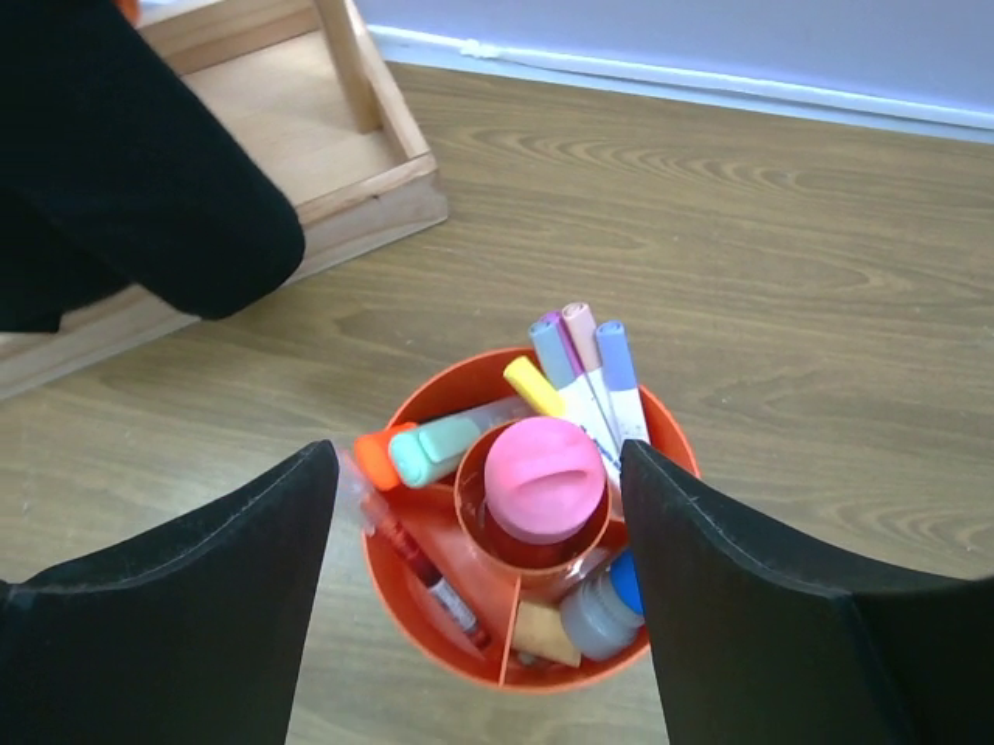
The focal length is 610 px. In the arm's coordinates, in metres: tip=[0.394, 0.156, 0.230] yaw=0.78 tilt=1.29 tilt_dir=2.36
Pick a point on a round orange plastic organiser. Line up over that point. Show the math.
Round orange plastic organiser: at (432, 519)
Going straight down, the gripper lands at: (491, 513)
Offset right in the picture ≈ -0.033 m
Offset up in the picture ≈ 0.015 m
Picture right, in the arm's axes = (cos(yaw), sin(yaw)) = (cos(0.78), sin(0.78)) = (0.711, 0.703)
Picture up, in the arm's axes = (-sin(yaw), cos(yaw)) = (-0.703, 0.711)
Move = offset right * picture right + offset up * picture up = -0.033 * (0.711, 0.703) + 0.015 * (-0.703, 0.711) = (-0.034, -0.013) m
New position = tip + move = (0.394, 0.156) + (-0.034, -0.013) = (0.360, 0.143) m
Distance to move = sqrt((-0.034)^2 + (-0.013)^2) = 0.036 m
Already lined up (within 0.02 m)? 0.036 >= 0.02, so no
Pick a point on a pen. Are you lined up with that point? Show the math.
Pen: at (612, 342)
Going straight down, the gripper lands at: (491, 513)
Offset right in the picture ≈ 0.050 m
Offset up in the picture ≈ 0.078 m
Picture right, in the arm's axes = (cos(yaw), sin(yaw)) = (cos(0.78), sin(0.78)) = (0.711, 0.703)
Picture up, in the arm's axes = (-sin(yaw), cos(yaw)) = (-0.703, 0.711)
Move = offset right * picture right + offset up * picture up = 0.050 * (0.711, 0.703) + 0.078 * (-0.703, 0.711) = (-0.019, 0.091) m
New position = tip + move = (0.394, 0.156) + (-0.019, 0.091) = (0.375, 0.247) m
Distance to move = sqrt((-0.019)^2 + 0.091^2) = 0.093 m
Lined up (within 0.02 m)? 0.093 >= 0.02, so no
